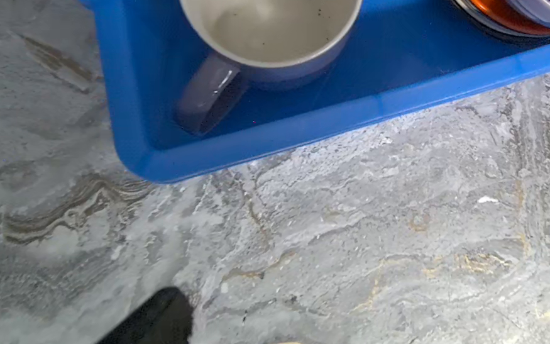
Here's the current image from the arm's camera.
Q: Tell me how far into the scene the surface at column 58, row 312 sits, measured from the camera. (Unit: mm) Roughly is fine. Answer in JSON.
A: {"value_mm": 291}
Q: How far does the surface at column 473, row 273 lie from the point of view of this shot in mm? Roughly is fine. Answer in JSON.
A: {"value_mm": 276}
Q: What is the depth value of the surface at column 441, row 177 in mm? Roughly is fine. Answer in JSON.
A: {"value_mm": 279}
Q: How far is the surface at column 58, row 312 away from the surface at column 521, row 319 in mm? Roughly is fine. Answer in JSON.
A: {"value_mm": 275}
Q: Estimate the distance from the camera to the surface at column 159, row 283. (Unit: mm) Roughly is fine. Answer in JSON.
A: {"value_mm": 288}
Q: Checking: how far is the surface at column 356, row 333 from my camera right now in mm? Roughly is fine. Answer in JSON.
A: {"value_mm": 281}
